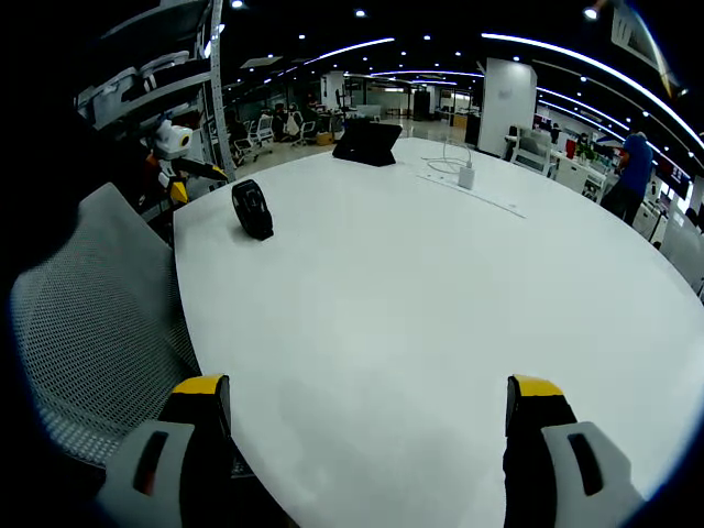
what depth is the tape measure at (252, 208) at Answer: 33.1 cm
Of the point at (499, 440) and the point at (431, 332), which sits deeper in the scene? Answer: the point at (431, 332)
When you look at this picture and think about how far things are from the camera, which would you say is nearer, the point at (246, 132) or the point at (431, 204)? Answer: the point at (431, 204)
